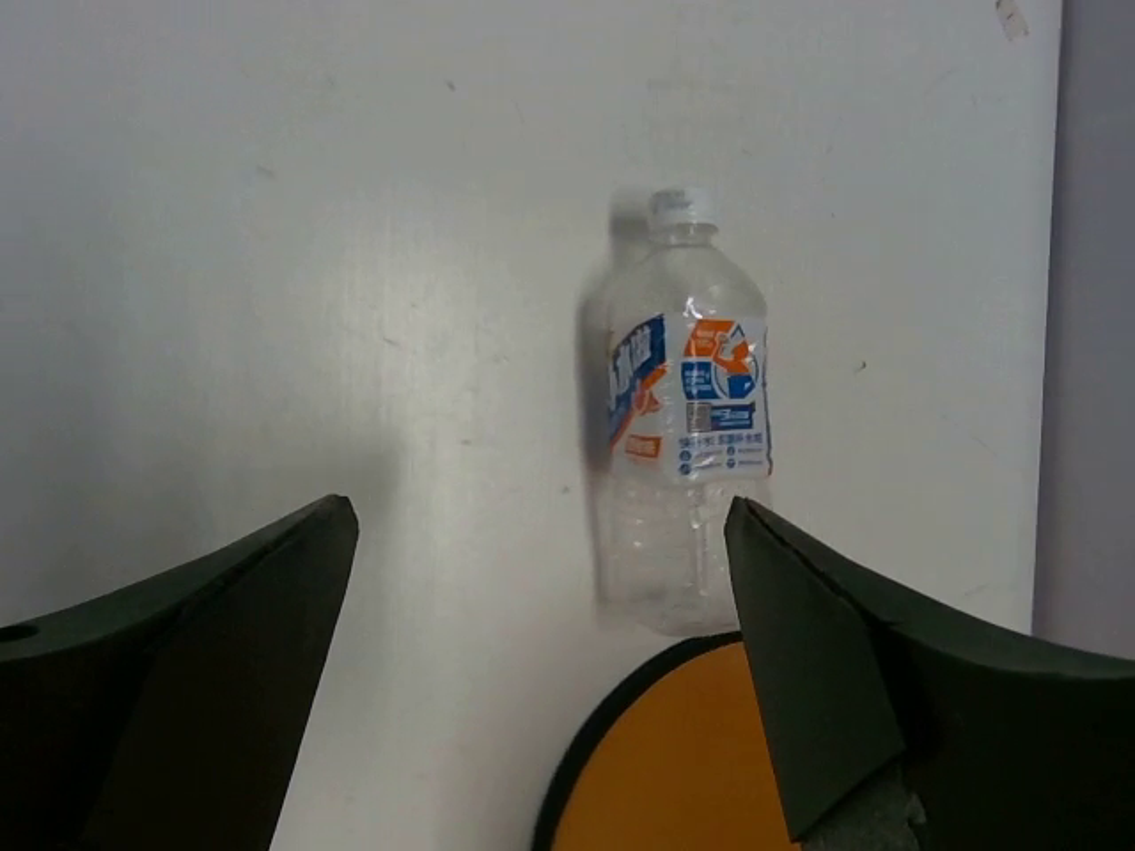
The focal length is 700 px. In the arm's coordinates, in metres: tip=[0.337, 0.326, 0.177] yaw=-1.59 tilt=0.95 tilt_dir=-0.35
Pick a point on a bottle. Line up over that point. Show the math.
Bottle: at (687, 406)
Where the gripper would land: (393, 471)
Error right in the picture ≈ 0.107 m
Error up in the picture ≈ 0.029 m
Picture right, in the arm's axes = (cos(yaw), sin(yaw)) = (cos(-1.59), sin(-1.59)) = (-0.019, -1.000)
Picture up, in the arm's axes = (-sin(yaw), cos(yaw)) = (1.000, -0.019)
Move = error right × picture right + error up × picture up = 0.107 × (-0.019, -1.000) + 0.029 × (1.000, -0.019) = (0.027, -0.108) m
Target = tip + move = (0.337, 0.326) + (0.027, -0.108) = (0.364, 0.218) m
Distance to move = √(0.027² + (-0.108)²) = 0.111 m
Lined up before the move (within 0.02 m)? 0.111 ≥ 0.02, so no
